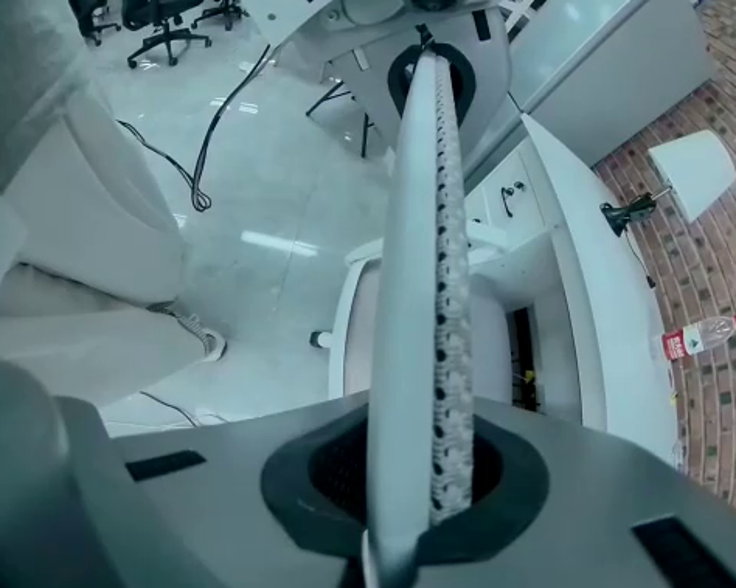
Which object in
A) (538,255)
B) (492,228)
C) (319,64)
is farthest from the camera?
(319,64)

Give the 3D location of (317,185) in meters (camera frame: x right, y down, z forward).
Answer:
(-0.250, -0.505, 1.042)

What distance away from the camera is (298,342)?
0.84 metres

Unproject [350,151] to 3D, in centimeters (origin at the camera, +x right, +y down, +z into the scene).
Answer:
(-12.1, -77.9, 116.2)

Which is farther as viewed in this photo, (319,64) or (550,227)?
(319,64)

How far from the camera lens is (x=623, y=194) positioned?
616 millimetres

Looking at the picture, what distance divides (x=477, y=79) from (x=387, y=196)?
3.693ft

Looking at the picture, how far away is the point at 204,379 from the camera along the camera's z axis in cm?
71.0

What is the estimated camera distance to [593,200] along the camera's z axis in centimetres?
42.4

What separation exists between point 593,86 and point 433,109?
42.38 inches

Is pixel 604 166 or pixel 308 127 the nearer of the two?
pixel 604 166

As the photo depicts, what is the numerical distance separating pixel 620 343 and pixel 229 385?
103.3 centimetres

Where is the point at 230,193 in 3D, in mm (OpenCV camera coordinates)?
(-603, -415, 908)

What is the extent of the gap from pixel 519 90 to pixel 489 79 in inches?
39.95

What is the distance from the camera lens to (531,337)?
1024mm

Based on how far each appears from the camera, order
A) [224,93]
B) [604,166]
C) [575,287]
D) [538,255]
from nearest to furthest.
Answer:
[575,287] → [538,255] → [604,166] → [224,93]

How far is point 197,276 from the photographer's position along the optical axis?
0.79 metres

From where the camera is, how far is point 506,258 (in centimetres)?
56.9

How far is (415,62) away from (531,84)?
99.3 centimetres

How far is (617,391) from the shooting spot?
23.1 centimetres

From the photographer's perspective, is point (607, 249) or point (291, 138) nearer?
point (607, 249)

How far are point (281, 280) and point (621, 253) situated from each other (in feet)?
3.60

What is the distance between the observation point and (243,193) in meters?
0.93
